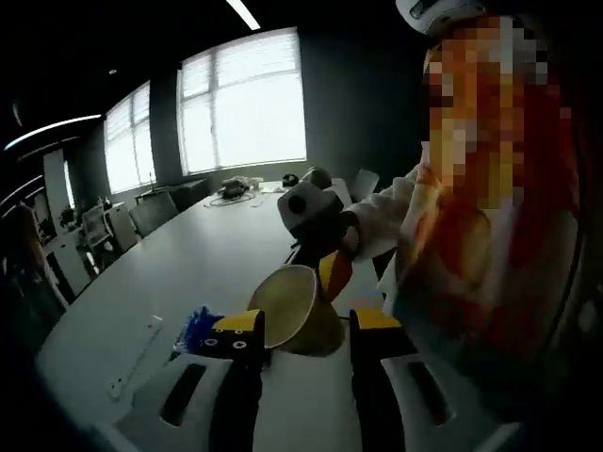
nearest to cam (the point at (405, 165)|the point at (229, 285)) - the point at (229, 285)
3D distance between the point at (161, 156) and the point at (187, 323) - 10 ft
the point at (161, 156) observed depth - 7 ft
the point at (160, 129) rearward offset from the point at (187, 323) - 6 ft
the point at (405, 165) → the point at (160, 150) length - 11 ft
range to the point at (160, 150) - 7 ft
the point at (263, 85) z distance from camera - 6 ft
